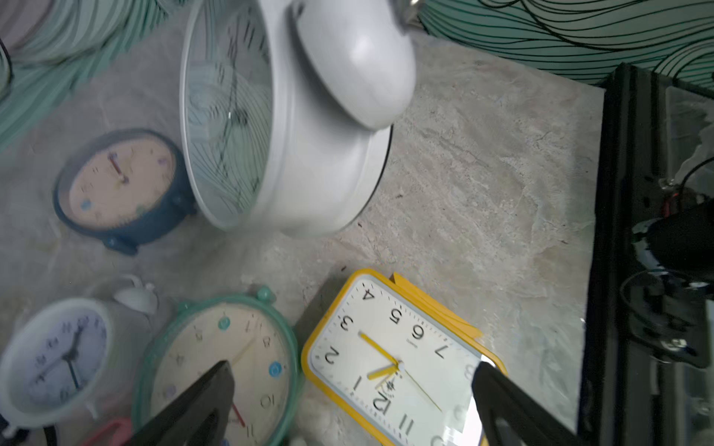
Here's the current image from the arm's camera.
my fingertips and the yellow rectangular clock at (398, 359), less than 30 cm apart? yes
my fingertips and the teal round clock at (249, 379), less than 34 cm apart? yes
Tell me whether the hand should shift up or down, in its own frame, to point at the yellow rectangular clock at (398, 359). down
